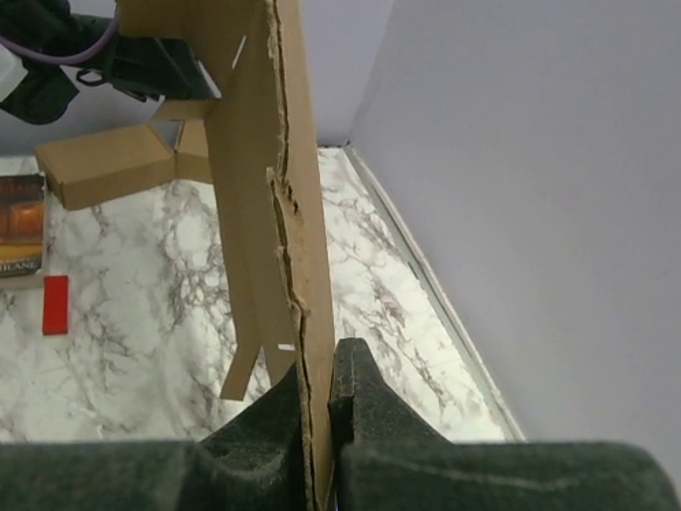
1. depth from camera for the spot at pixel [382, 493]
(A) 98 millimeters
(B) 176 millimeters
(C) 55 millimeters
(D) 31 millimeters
D
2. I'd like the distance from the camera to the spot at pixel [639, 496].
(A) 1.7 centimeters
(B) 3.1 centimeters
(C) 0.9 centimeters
B
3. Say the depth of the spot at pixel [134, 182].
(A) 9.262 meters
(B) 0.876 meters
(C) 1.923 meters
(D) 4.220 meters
B
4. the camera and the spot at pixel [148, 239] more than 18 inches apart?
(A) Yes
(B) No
A
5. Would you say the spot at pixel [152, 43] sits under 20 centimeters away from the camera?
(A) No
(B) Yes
A
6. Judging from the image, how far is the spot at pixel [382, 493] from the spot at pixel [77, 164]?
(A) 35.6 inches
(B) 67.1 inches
A
